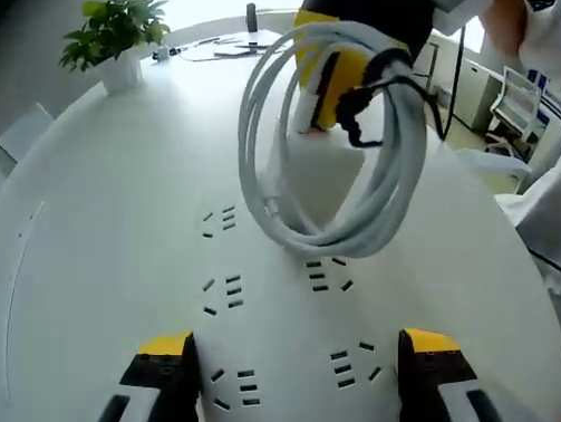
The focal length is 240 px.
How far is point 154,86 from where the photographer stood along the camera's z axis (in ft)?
1.571

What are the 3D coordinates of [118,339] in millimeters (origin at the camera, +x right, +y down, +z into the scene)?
(-112, 84, 114)

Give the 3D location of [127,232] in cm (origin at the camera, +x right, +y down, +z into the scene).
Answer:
(-13.4, 1.7, 17.4)

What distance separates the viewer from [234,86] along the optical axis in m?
0.378

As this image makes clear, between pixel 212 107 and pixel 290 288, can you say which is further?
pixel 212 107

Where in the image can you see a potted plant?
(115, 28)

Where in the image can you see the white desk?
[93, 235]

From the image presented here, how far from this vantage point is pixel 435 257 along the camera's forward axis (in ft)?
0.465

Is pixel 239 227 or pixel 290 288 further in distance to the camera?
pixel 239 227

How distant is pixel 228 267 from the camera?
0.382 ft

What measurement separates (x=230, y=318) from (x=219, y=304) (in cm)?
1.0

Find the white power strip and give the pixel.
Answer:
(282, 329)

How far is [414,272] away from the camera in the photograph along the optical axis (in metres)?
0.136

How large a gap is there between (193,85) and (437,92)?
2780 millimetres

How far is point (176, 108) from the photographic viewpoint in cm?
33.7

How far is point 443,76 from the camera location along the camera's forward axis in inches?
72.61

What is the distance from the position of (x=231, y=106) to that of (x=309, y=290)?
0.293 m

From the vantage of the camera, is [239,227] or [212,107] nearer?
[239,227]

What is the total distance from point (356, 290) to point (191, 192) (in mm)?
158

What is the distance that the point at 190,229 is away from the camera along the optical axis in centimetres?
17.2
